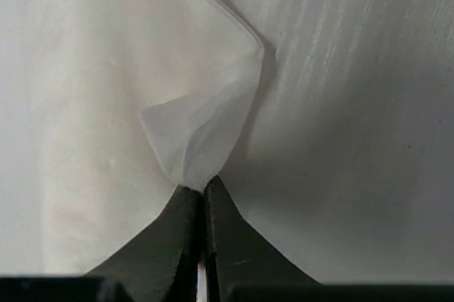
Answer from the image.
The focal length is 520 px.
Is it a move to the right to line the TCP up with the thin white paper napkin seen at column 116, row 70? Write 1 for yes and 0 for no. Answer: 0
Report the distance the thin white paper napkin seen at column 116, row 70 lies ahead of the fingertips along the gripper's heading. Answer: Approx. 3.2 centimeters.
